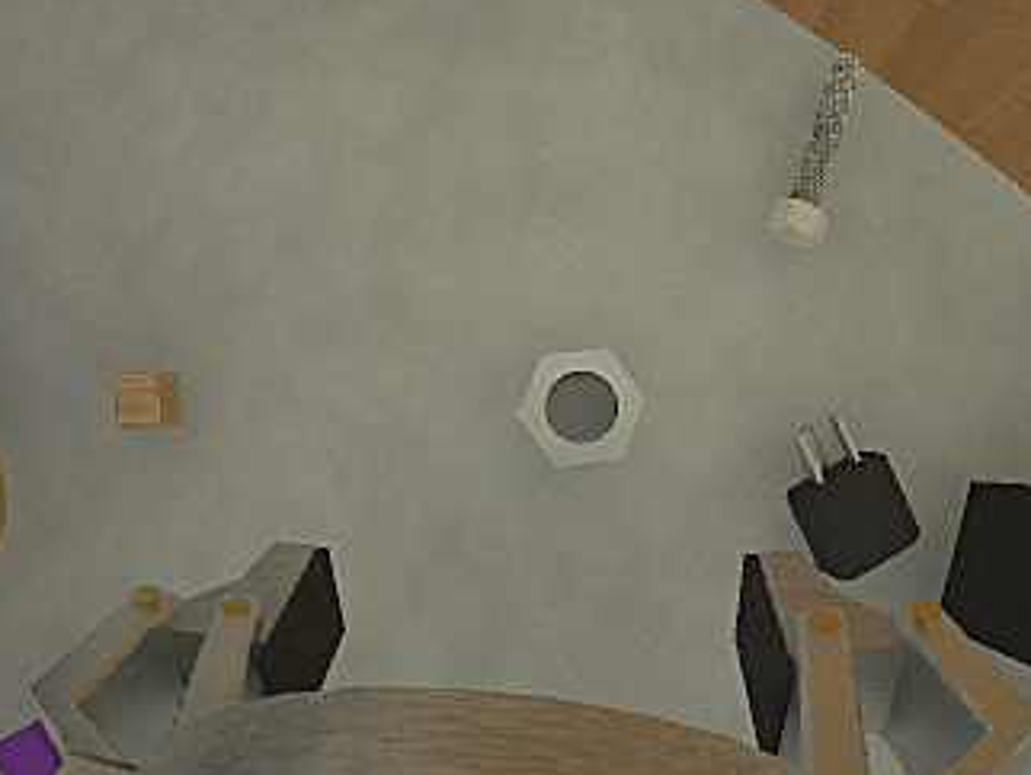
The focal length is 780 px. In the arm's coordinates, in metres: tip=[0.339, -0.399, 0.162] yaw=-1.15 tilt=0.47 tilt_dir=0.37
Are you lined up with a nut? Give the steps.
Nut: pixel (603, 369)
Where the gripper would land: (553, 525)
Offset right in the image ≈ 0.014 m
Offset up in the image ≈ 0.046 m
Image right, in the arm's axes = (cos(yaw), sin(yaw)) = (cos(-1.15), sin(-1.15)) = (0.408, -0.913)
Image up, in the arm's axes = (-sin(yaw), cos(yaw)) = (0.913, 0.408)
Move = offset right × image right + offset up × image up = 0.014 × (0.408, -0.913) + 0.046 × (0.913, 0.408) = (0.048, 0.006) m
Target = tip + move = (0.339, -0.399) + (0.048, 0.006) = (0.387, -0.393) m
Length of the move = √(0.048² + 0.006²) = 0.048 m
Lined up (within 0.02 m)? 0.048 ≥ 0.02, so no
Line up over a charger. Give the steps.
Charger: pixel (850, 507)
Where the gripper would land: (553, 525)
Offset right in the image ≈ 0.083 m
Offset up in the image ≈ 0.005 m
Image right, in the arm's axes = (cos(yaw), sin(yaw)) = (cos(-1.15), sin(-1.15)) = (0.408, -0.913)
Image up, in the arm's axes = (-sin(yaw), cos(yaw)) = (0.913, 0.408)
Move = offset right × image right + offset up × image up = 0.083 × (0.408, -0.913) + 0.005 × (0.913, 0.408) = (0.038, -0.074) m
Target = tip + move = (0.339, -0.399) + (0.038, -0.074) = (0.377, -0.473) m
Length of the move = √(0.038² + (-0.074)²) = 0.083 m
Lined up to begin with (within 0.02 m)? 0.083 ≥ 0.02, so no
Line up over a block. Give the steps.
Block: pixel (148, 401)
Where the gripper would land: (553, 525)
Offset right in the image ≈ -0.127 m
Offset up in the image ≈ 0.034 m
Image right, in the arm's axes = (cos(yaw), sin(yaw)) = (cos(-1.15), sin(-1.15)) = (0.408, -0.913)
Image up, in the arm's axes = (-sin(yaw), cos(yaw)) = (0.913, 0.408)
Move = offset right × image right + offset up × image up = -0.127 × (0.408, -0.913) + 0.034 × (0.913, 0.408) = (-0.021, 0.130) m
Target = tip + move = (0.339, -0.399) + (-0.021, 0.130) = (0.318, -0.269) m
Length of the move = √((-0.021)² + 0.130²) = 0.132 m
Lined up to begin with (within 0.02 m)? 0.132 ≥ 0.02, so no
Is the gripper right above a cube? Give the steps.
Cube: pixel (30, 766)
Where the gripper would land: (553, 525)
Offset right in the image ≈ -0.176 m
Offset up in the image ≈ -0.095 m
Image right, in the arm's axes = (cos(yaw), sin(yaw)) = (cos(-1.15), sin(-1.15)) = (0.408, -0.913)
Image up, in the arm's axes = (-sin(yaw), cos(yaw)) = (0.913, 0.408)
Move = offset right × image right + offset up × image up = -0.176 × (0.408, -0.913) + (-0.095) × (0.913, 0.408) = (-0.159, 0.122) m
Target = tip + move = (0.339, -0.399) + (-0.159, 0.122) = (0.180, -0.277) m
Length of the move = √((-0.159)² + 0.122²) = 0.200 m
Lined up (within 0.02 m)? 0.200 ≥ 0.02, so no
